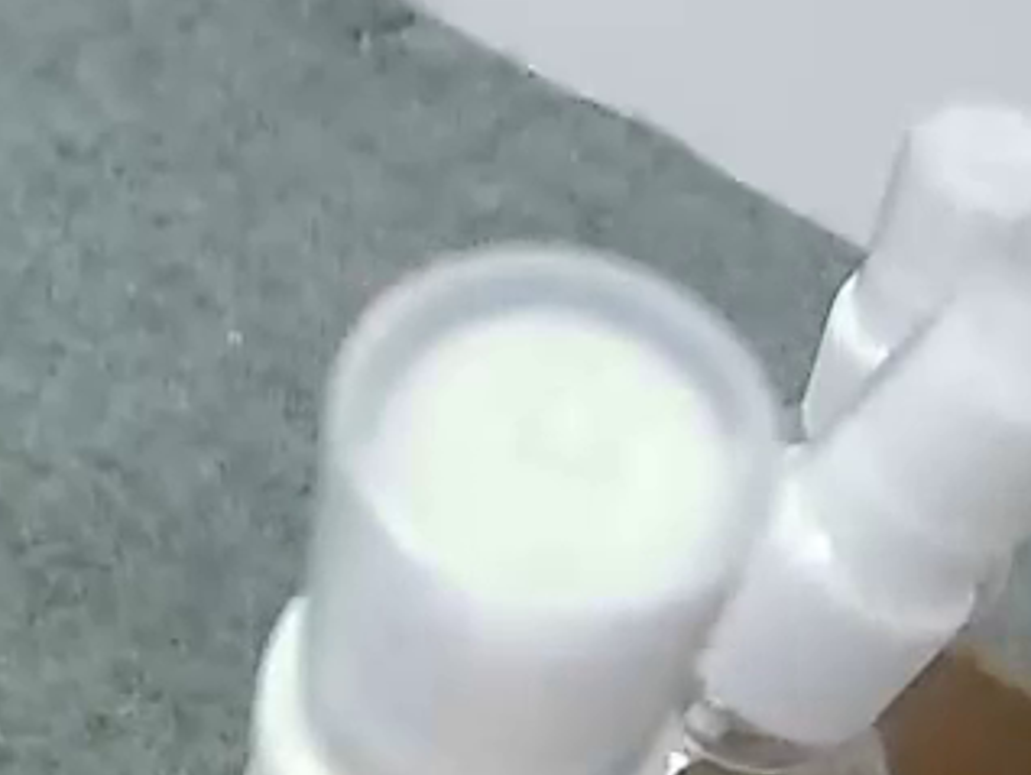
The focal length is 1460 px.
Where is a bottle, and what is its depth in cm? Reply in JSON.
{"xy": [990, 416], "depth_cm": 14.7}
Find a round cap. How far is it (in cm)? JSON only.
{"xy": [977, 189], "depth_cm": 17.8}
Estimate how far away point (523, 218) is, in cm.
43.9
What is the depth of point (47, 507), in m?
0.327
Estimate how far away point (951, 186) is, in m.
0.179
